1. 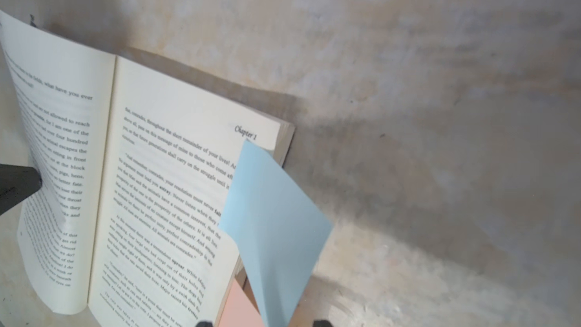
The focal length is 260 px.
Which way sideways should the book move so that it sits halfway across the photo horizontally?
right
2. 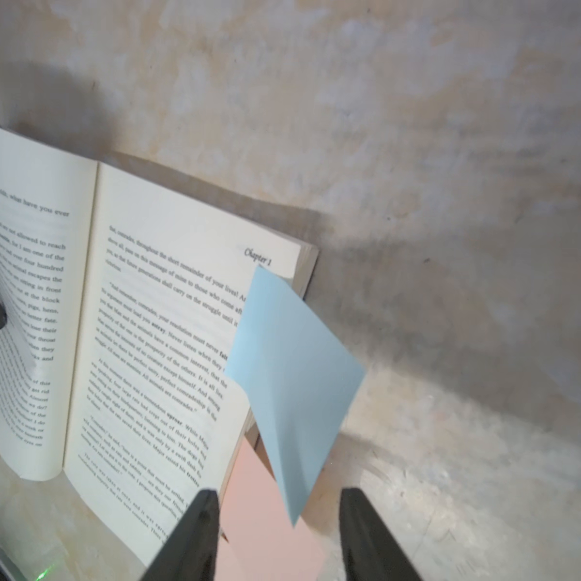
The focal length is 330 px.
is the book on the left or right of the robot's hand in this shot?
left
